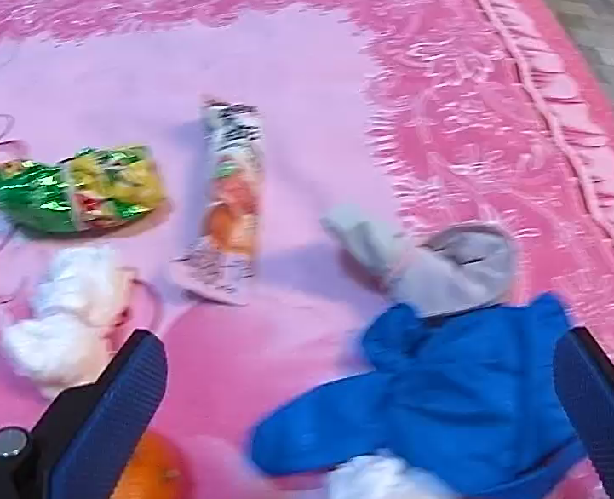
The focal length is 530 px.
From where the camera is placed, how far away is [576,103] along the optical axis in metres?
0.34

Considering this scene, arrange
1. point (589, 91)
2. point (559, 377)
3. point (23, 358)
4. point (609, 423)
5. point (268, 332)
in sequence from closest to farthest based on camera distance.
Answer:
1. point (609, 423)
2. point (559, 377)
3. point (23, 358)
4. point (268, 332)
5. point (589, 91)

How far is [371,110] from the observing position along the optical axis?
329 mm

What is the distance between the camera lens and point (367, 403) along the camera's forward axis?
0.632ft

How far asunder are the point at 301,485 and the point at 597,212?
0.23m

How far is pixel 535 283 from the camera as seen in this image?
0.804 ft

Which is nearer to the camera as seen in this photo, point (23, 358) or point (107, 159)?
point (23, 358)

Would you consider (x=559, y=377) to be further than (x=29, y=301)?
No

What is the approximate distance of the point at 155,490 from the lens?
0.17 metres

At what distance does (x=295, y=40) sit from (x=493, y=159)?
18.3 cm

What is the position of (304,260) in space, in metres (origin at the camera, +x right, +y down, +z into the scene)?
(-0.001, 0.006, 0.266)

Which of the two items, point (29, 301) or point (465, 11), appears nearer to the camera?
point (29, 301)

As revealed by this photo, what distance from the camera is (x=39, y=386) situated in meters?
0.20

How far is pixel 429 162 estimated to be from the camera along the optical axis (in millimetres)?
301

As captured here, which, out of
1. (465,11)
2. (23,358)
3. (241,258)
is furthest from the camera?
(465,11)

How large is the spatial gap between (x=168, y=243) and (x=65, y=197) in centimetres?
6.1

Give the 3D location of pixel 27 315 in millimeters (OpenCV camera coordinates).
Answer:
(-146, 38, 245)

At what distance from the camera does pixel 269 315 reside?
0.24 meters

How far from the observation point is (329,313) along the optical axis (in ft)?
0.80

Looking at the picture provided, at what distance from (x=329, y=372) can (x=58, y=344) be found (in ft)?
0.38

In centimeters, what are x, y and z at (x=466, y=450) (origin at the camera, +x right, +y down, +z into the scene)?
(5.5, 7.3, 17.1)

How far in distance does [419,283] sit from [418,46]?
229mm

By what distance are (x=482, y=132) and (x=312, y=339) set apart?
176 mm
